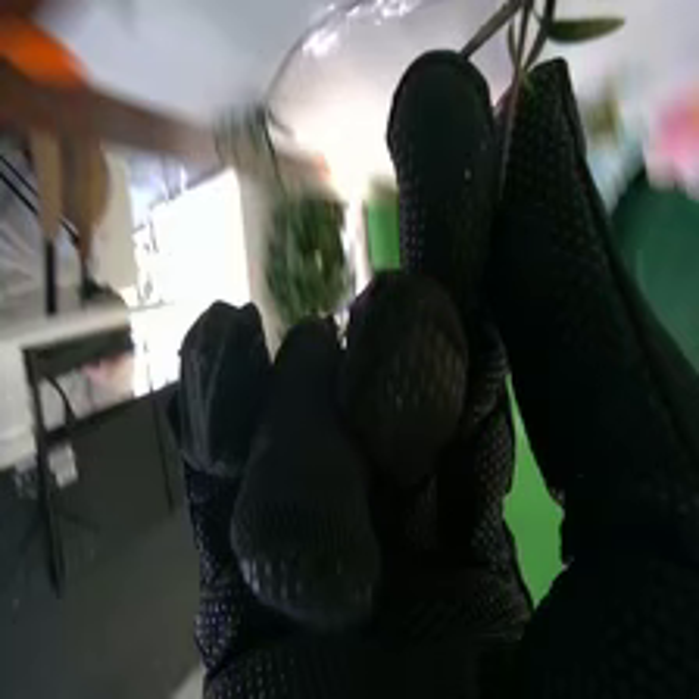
the spot at pixel [656, 92] camera distance = 7.1 in.
